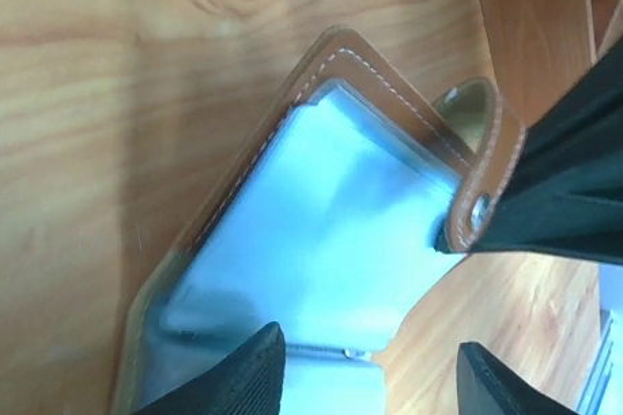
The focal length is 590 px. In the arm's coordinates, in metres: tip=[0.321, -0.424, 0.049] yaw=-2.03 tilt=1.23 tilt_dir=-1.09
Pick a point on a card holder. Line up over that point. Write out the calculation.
Card holder: at (351, 202)
Going straight down, the gripper lands at: (304, 341)
Error right in the image ≈ -0.009 m, ignoring height (the point only appears right of the landing spot because of the viewpoint)
Error up in the image ≈ 0.036 m
Image right, in the arm's axes = (cos(yaw), sin(yaw)) = (cos(-2.03), sin(-2.03)) = (-0.443, -0.896)
Image up, in the arm's axes = (-sin(yaw), cos(yaw)) = (0.896, -0.443)
Move = error right × image right + error up × image up = -0.009 × (-0.443, -0.896) + 0.036 × (0.896, -0.443) = (0.036, -0.008) m
Target = tip + move = (0.321, -0.424) + (0.036, -0.008) = (0.357, -0.432) m
Distance to move = √(0.036² + (-0.008)²) = 0.037 m
Lined up to begin with (within 0.02 m)? 0.037 ≥ 0.02, so no
